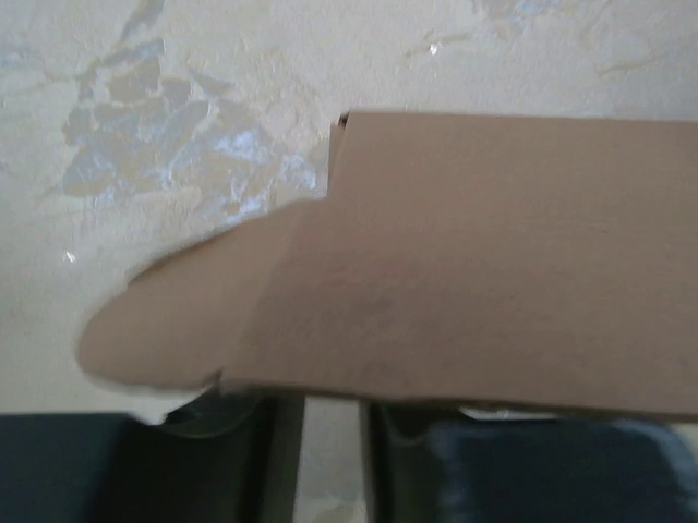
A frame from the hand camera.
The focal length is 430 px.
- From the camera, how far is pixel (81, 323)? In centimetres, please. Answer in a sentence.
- The image puts pixel (81, 323) at a depth of 20.0 centimetres.
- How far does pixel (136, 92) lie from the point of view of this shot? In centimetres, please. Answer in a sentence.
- Pixel (136, 92) has a depth from the camera of 21.3 centimetres.
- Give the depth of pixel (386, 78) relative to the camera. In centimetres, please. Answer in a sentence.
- Pixel (386, 78) sits 21.0 centimetres from the camera.
